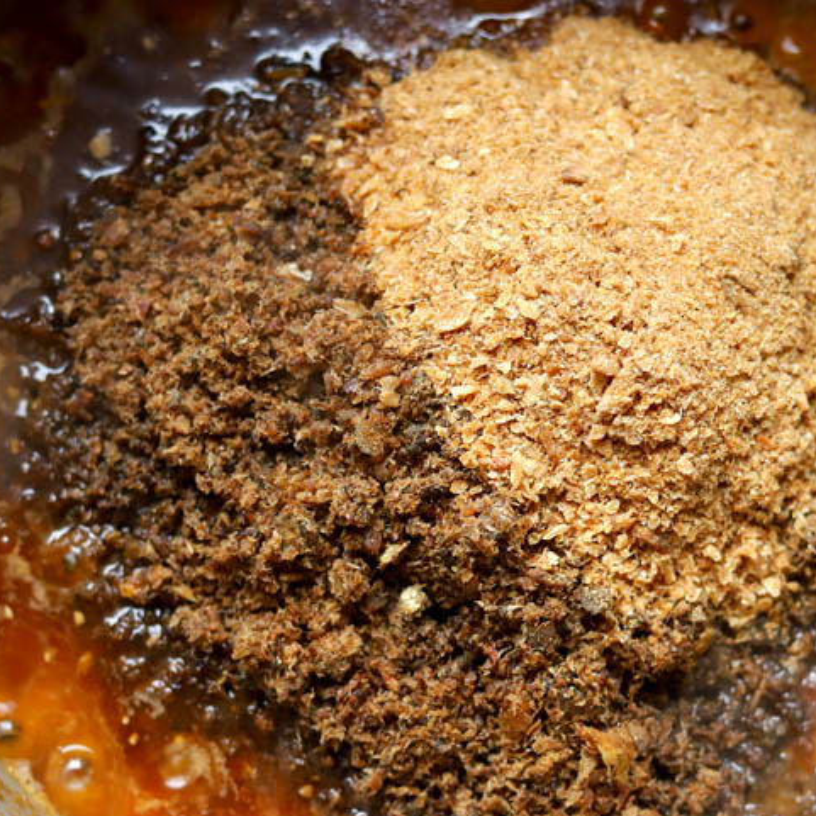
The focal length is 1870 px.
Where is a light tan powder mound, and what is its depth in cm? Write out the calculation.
Pixel: (642, 299)
Edge pixels: (479, 55), (810, 553)
Size in pixels = √((810 − 479)² + (553 − 55)²) = 598 px
Physical size ≈ 10.5 cm
Distance = focal length × physical size ÷ size in pixels = 1870 × 10.5 ÷ 598 = 32.8 cm
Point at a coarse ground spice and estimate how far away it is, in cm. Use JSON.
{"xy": [436, 552], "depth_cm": 31.7}
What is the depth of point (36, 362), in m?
0.344
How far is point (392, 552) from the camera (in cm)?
31.7
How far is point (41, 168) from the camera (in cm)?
34.8
